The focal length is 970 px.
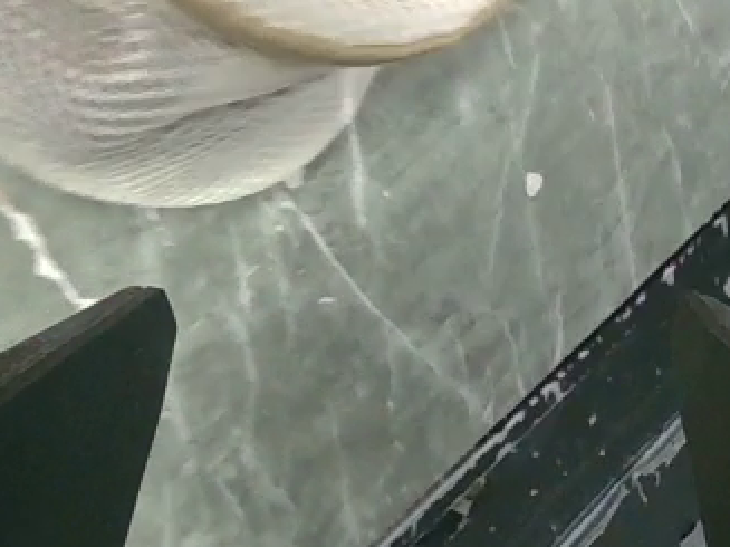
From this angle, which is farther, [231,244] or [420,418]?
[420,418]

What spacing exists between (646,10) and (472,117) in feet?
0.352

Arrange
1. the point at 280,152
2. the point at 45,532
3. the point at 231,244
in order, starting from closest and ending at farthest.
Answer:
the point at 45,532 < the point at 280,152 < the point at 231,244

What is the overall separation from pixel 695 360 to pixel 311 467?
0.247 meters

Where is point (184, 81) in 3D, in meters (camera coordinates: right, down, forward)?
(-0.040, -0.043, 0.218)

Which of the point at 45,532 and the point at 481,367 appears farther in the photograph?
the point at 481,367

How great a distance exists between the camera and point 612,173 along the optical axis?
1.368ft

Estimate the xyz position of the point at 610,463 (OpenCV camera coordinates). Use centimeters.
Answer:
(11.0, 8.4, 42.9)

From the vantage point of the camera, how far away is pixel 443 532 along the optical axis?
392mm

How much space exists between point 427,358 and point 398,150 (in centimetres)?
8.2

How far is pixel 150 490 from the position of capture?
0.338 meters

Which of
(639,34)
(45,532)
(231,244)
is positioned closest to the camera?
(45,532)

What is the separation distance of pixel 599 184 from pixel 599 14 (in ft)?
0.243

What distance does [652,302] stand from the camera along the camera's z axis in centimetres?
43.3

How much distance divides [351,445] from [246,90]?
0.595 feet

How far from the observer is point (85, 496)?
0.124m

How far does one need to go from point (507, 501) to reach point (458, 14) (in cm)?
23.3

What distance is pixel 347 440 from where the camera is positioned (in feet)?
1.213

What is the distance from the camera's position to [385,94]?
1.188 ft

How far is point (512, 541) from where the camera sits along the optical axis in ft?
1.334

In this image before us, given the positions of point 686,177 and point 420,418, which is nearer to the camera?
point 420,418

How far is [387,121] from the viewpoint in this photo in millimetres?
364

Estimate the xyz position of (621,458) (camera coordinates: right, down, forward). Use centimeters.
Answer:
(11.6, 8.3, 43.2)
